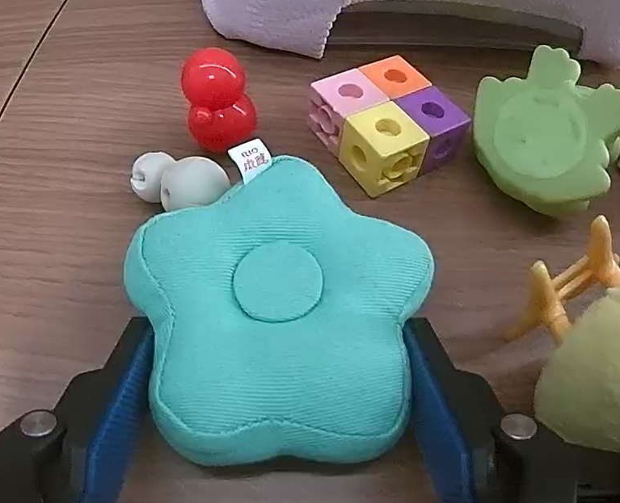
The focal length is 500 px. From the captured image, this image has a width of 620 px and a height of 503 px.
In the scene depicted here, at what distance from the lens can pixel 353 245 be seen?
0.12m

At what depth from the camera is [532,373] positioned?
5.15 inches

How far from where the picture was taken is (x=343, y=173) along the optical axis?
6.47 inches

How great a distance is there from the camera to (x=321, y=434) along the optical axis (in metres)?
0.10

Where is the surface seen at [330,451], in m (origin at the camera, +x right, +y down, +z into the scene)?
(0.005, 0.041, 0.097)

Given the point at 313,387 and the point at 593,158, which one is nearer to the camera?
the point at 313,387

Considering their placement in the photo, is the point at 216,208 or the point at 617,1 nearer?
the point at 216,208

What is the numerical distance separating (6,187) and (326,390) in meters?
0.13

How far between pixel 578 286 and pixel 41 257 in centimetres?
15.1

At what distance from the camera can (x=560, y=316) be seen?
0.356ft

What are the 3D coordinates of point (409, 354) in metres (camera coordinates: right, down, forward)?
(0.022, 0.023, 0.105)

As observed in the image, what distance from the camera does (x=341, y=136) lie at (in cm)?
15.8

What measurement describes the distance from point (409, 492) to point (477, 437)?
0.04 metres

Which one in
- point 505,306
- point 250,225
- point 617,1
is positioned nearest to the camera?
point 250,225

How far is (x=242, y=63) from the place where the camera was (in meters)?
0.19

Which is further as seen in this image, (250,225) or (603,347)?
(250,225)

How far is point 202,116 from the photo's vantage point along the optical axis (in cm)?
14.5

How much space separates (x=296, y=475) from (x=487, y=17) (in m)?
0.18

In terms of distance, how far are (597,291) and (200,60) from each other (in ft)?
0.48

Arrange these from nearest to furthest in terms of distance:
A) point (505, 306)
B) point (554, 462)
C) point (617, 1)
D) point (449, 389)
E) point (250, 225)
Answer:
1. point (554, 462)
2. point (449, 389)
3. point (250, 225)
4. point (505, 306)
5. point (617, 1)

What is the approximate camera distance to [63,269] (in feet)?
0.45

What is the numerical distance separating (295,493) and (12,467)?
0.222 ft

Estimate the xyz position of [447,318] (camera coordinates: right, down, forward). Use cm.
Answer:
(3.9, 2.0, 13.9)
